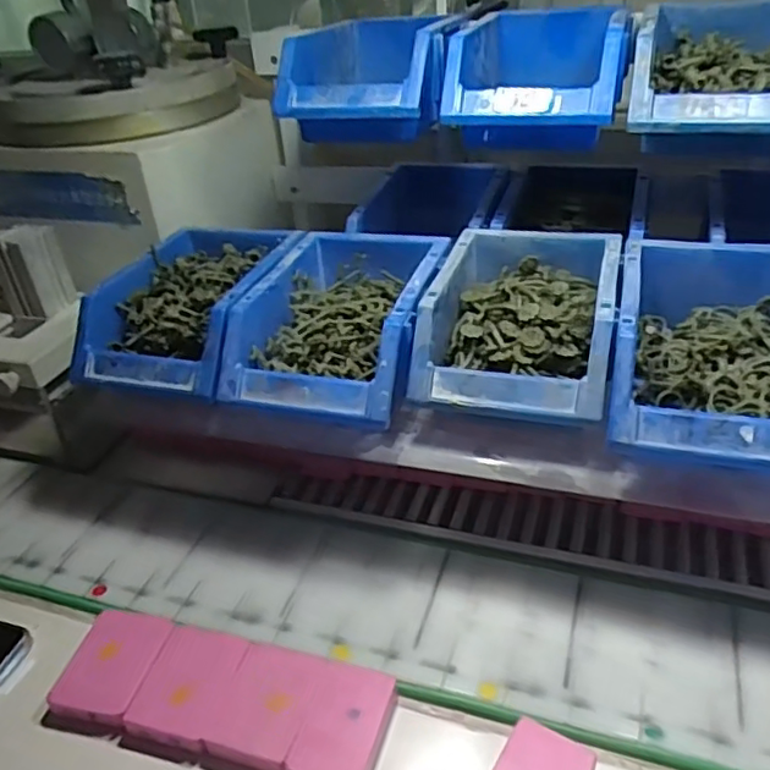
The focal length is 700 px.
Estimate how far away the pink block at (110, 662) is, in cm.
45.8
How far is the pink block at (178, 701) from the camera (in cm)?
43.6
